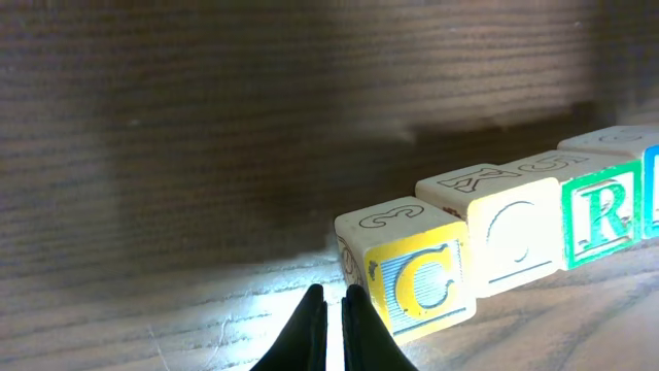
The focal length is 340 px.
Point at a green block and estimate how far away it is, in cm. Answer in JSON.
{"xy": [600, 202], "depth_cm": 9.9}
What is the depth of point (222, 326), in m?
0.11
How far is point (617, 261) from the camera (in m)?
0.15
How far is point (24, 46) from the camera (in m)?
0.08
